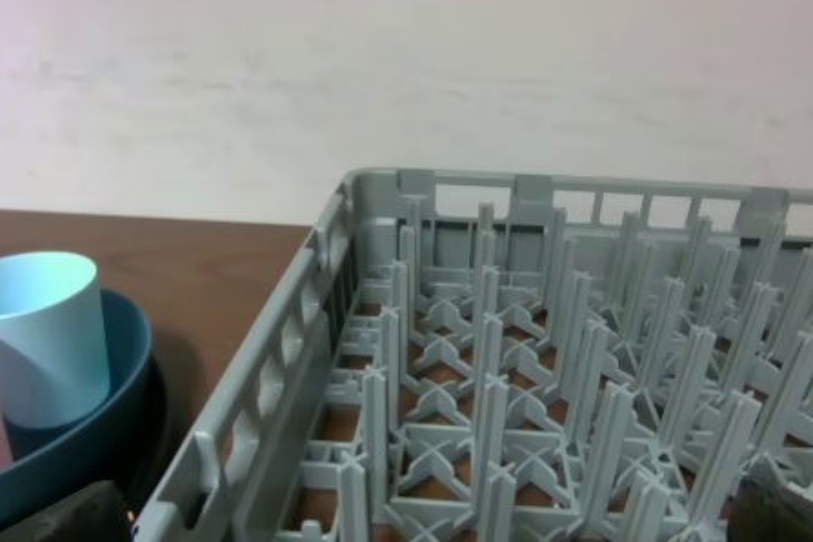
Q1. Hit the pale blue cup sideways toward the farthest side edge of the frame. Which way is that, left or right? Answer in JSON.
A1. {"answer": "right"}

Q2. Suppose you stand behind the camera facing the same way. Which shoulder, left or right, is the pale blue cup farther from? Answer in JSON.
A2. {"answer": "right"}

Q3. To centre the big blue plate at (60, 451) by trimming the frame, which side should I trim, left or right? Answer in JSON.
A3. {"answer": "right"}

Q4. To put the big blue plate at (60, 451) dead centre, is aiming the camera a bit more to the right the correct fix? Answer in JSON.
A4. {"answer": "no"}

